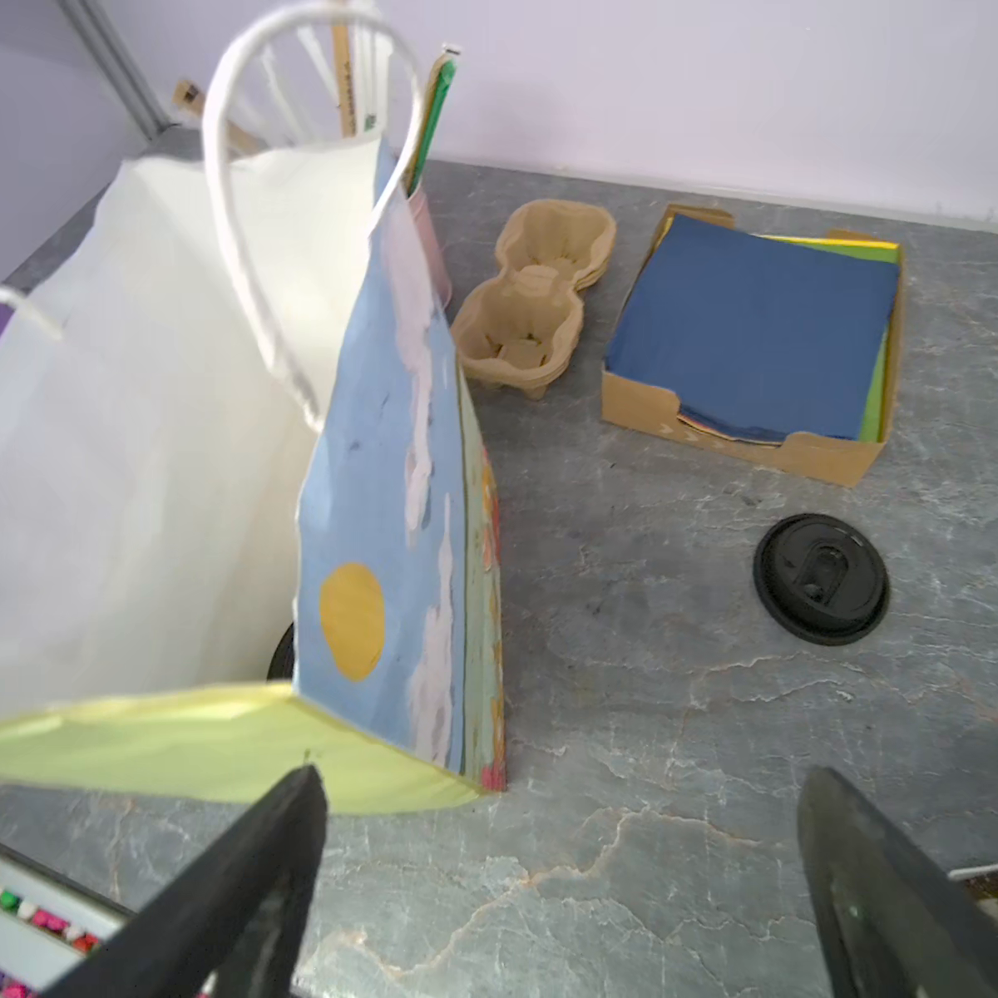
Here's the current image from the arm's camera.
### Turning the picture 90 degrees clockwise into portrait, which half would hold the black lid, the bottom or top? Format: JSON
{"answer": "bottom"}

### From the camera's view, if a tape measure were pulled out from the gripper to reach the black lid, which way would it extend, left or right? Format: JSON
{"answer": "right"}

